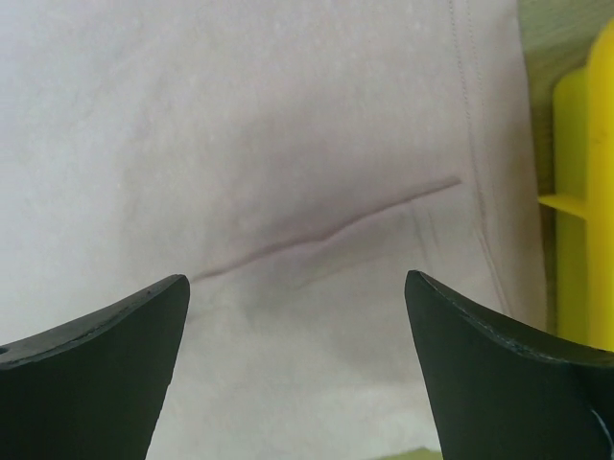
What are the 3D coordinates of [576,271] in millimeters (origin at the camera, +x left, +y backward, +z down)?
(-108, -151, 16)

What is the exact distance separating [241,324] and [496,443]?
14.5cm

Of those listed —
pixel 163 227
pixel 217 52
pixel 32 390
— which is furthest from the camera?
pixel 163 227

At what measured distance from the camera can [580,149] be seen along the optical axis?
0.14 metres

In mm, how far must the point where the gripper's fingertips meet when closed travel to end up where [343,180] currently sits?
56

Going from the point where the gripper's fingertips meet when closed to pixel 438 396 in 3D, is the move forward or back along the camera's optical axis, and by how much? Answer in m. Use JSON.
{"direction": "back", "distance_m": 0.036}

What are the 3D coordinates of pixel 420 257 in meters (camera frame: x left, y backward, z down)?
(-0.054, -0.182, 0.012)

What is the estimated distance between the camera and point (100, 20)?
0.17 meters

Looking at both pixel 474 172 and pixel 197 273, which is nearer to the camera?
pixel 474 172

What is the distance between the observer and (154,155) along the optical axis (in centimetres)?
18.3

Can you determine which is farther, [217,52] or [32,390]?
[217,52]

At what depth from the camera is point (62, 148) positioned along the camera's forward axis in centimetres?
18.7

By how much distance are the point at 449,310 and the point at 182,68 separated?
15.2cm

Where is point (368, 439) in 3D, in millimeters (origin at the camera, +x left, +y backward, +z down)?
(-34, -213, 117)

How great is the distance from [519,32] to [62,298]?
26.0cm

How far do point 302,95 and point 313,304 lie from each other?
10.2cm

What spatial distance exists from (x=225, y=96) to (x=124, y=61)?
50mm

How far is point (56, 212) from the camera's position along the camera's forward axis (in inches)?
7.71

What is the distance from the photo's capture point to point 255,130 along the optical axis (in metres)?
0.17

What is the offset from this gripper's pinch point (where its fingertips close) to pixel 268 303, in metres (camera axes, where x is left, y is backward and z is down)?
(0.016, -0.048, 0.018)

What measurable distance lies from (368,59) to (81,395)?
0.16 meters

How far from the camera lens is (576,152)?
0.14 metres

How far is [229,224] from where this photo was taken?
18.8cm

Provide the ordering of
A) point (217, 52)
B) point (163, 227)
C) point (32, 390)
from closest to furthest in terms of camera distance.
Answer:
point (32, 390) → point (217, 52) → point (163, 227)

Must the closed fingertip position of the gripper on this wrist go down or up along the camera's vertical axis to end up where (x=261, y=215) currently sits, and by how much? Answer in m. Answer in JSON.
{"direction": "up", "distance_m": 0.028}

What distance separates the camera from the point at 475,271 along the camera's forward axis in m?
0.18

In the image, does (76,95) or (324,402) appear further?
(324,402)
